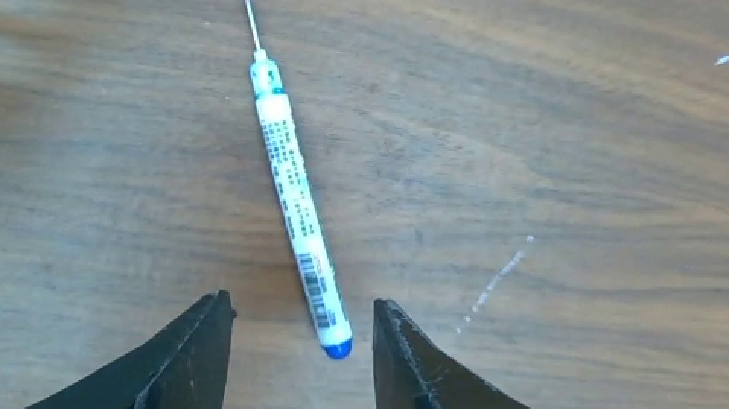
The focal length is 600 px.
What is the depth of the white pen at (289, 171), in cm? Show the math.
True size ~ 12.4 cm
Endpoints: (245, 9), (340, 358)
Apparent size = sqrt((340 - 245)**2 + (358 - 9)**2) = 362 px
Depth = focal length * true size / apparent size = 600 * 12.4 / 362 = 20.6 cm
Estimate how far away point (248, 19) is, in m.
0.200
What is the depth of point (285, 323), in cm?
21.1
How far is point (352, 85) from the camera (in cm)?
20.6
